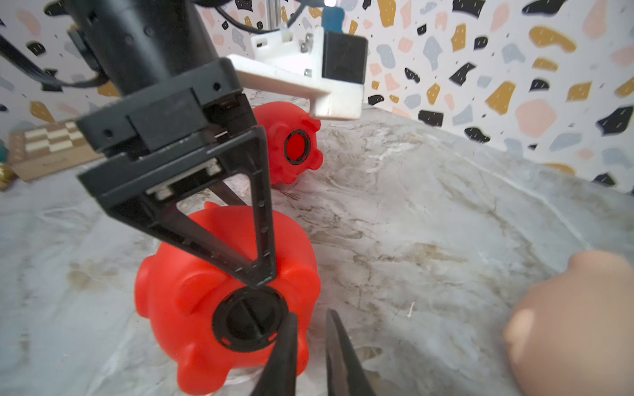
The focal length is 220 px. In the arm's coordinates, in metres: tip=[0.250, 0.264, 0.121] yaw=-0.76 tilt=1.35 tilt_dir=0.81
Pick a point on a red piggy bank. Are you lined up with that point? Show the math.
Red piggy bank: pixel (214, 319)
Spot straight below the gripper: (311, 393)
Offset right in the picture ≈ -0.054 m
Offset up in the picture ≈ 0.012 m
Picture right, in the arm's axes = (cos(yaw), sin(yaw)) = (cos(-0.76), sin(-0.76)) = (0.725, -0.689)
Picture up, in the arm's axes = (-sin(yaw), cos(yaw)) = (0.689, 0.725)
Move = offset right · picture right + offset up · picture up = -0.054 · (0.725, -0.689) + 0.012 · (0.689, 0.725) = (-0.031, 0.046) m
Target = tip + move = (0.250, 0.264) + (-0.031, 0.046) = (0.219, 0.310) m
Distance to move = √((-0.031)² + 0.046²) = 0.055 m
Lined up (within 0.02 m)? 0.055 ≥ 0.02, so no
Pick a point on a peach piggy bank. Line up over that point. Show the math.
Peach piggy bank: pixel (569, 333)
Spot straight below the gripper: (311, 393)
Offset right in the picture ≈ 0.147 m
Offset up in the picture ≈ 0.012 m
Picture right, in the arm's axes = (cos(yaw), sin(yaw)) = (cos(-0.76), sin(-0.76)) = (0.725, -0.689)
Picture up, in the arm's axes = (-sin(yaw), cos(yaw)) = (0.689, 0.725)
Move = offset right · picture right + offset up · picture up = 0.147 · (0.725, -0.689) + 0.012 · (0.689, 0.725) = (0.115, -0.093) m
Target = tip + move = (0.250, 0.264) + (0.115, -0.093) = (0.365, 0.171) m
Distance to move = √(0.115² + (-0.093)²) = 0.148 m
Lined up before moving (within 0.02 m)? 0.148 ≥ 0.02, so no
